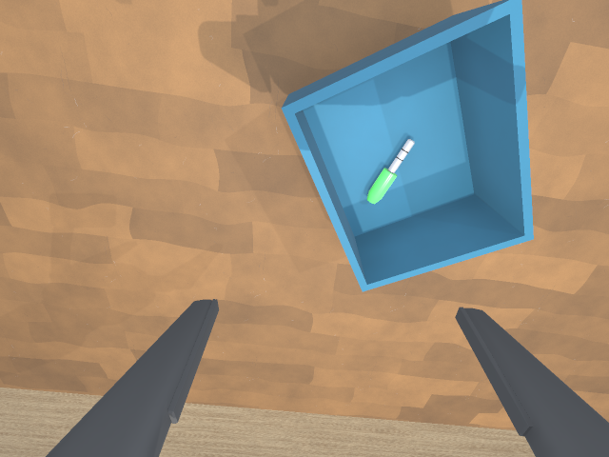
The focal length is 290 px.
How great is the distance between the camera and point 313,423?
2.15 m

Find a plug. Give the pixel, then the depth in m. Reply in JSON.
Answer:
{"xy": [388, 175], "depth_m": 0.246}

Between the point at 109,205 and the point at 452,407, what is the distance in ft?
1.76

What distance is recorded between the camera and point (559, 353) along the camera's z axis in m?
0.38

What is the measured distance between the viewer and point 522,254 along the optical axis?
30.5cm

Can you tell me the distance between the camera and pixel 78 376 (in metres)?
0.42

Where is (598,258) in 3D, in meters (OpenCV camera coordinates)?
(0.308, 0.032, 0.306)

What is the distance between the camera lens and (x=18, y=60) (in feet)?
0.72

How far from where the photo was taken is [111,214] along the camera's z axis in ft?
0.94

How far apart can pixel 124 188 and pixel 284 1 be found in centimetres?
20.7

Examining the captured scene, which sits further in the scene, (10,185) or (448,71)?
(10,185)

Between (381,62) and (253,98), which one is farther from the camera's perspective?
(253,98)

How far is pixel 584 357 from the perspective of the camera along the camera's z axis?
387mm

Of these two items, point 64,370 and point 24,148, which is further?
point 64,370

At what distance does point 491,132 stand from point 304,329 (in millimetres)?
284

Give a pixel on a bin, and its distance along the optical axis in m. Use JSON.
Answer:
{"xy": [450, 154], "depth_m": 0.250}

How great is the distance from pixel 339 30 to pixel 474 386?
47.9cm

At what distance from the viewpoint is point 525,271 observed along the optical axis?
31.6cm

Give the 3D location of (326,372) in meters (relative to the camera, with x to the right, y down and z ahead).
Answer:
(0.031, 0.202, 0.408)
